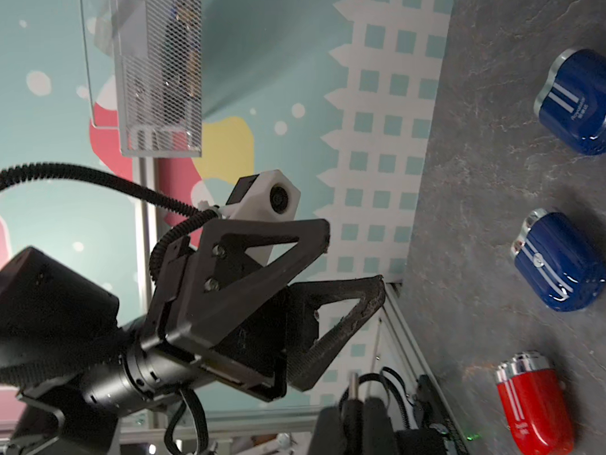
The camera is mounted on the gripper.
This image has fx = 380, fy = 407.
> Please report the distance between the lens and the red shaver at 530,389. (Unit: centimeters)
roughly 30.2 centimeters
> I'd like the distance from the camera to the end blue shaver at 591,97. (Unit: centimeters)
roughly 25.6 centimeters
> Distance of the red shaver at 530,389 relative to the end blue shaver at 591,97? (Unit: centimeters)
roughly 20.6 centimeters
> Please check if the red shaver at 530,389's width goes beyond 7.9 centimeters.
nope
